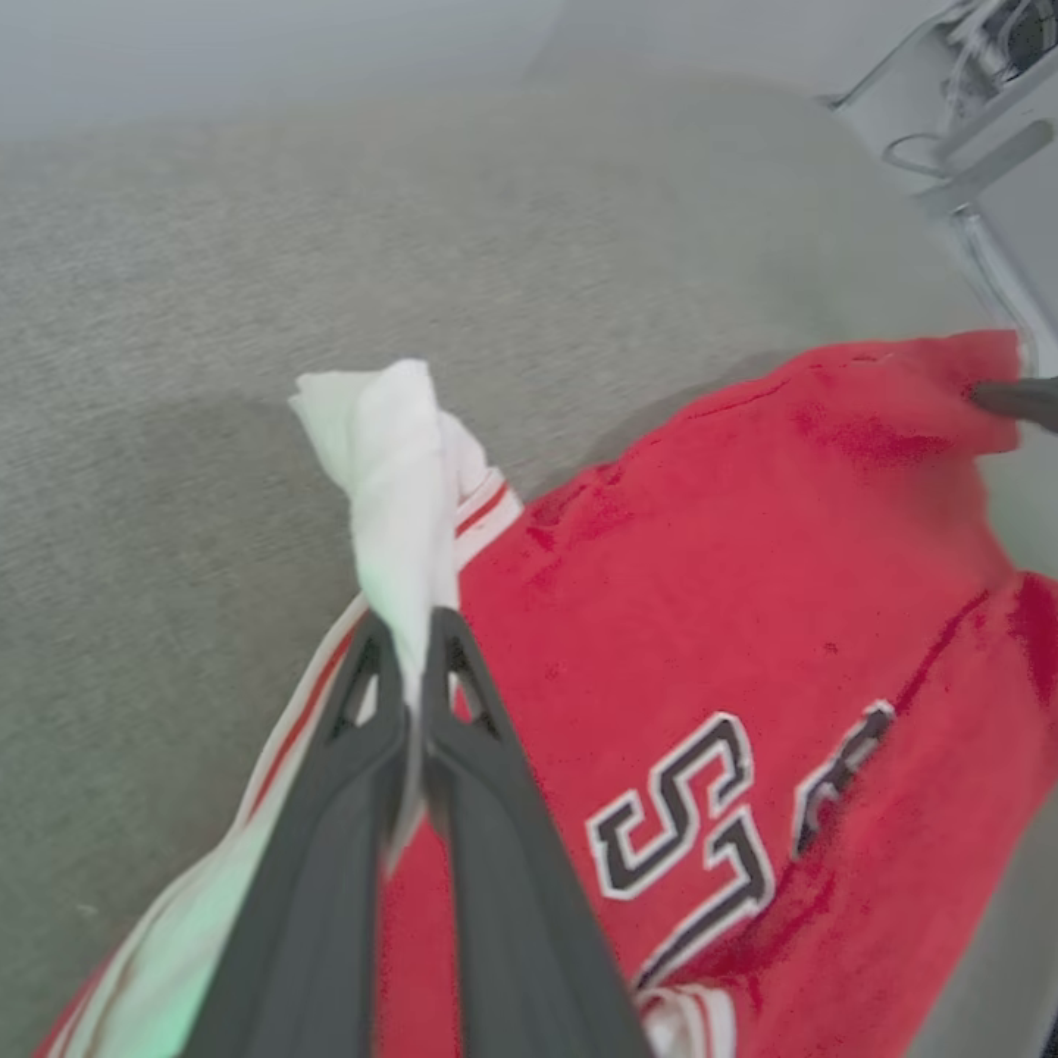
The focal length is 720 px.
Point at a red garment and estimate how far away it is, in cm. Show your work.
Pixel: (783, 656)
Edge pixels: (705, 397), (952, 969)
Size in the image = √((952 − 705)² + (969 − 397)²) = 623 px
True size ≈ 23.1 cm
Distance = focal length × true size ÷ size in the image = 720 × 23.1 ÷ 623 = 26.7 cm
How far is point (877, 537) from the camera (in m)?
0.326
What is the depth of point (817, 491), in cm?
31.3
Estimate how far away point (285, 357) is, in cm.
24.6
